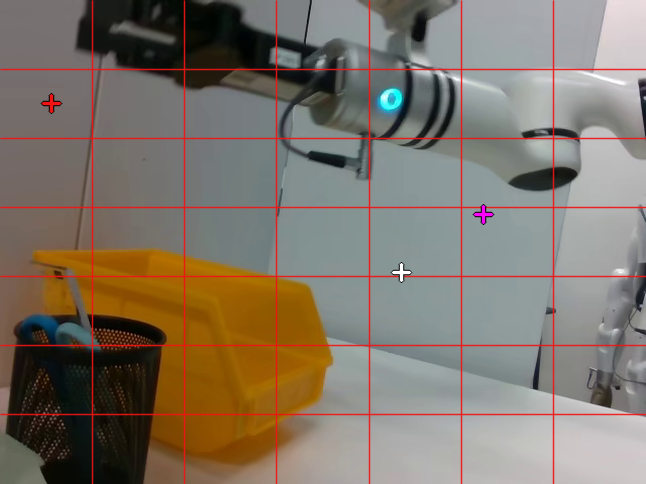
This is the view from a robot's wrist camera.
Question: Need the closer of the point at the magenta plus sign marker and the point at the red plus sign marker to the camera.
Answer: the point at the red plus sign marker

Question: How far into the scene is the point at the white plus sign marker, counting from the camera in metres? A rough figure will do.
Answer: 0.87 m

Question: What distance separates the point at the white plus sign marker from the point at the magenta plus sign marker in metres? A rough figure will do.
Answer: 0.14 m

